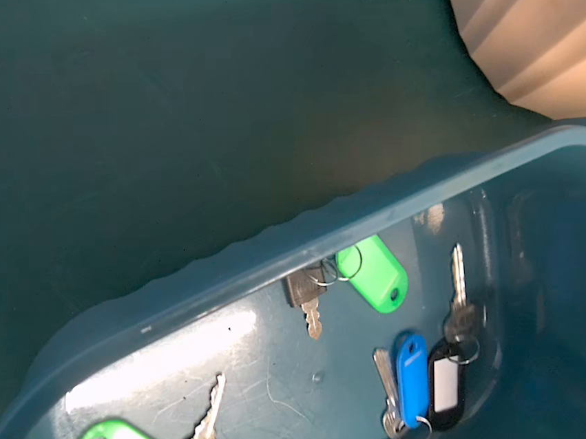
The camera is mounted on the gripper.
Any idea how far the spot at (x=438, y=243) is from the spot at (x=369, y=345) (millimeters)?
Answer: 64 mm
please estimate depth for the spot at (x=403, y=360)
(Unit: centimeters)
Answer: 23.4 cm
